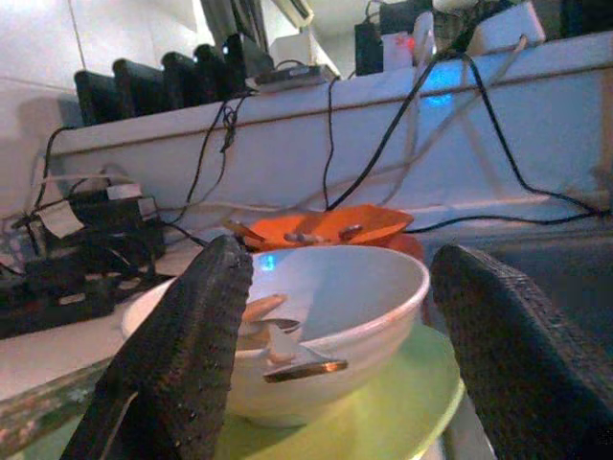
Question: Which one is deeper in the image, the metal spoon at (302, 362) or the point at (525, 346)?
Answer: I think the metal spoon at (302, 362).

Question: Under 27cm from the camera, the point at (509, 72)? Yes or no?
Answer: No.

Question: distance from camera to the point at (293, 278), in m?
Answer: About 0.263m.

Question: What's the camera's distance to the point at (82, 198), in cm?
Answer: 58.7cm or so.

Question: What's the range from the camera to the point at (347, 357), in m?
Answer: Roughly 0.145m.

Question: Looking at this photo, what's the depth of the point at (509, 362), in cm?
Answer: Depth: 6.6cm.

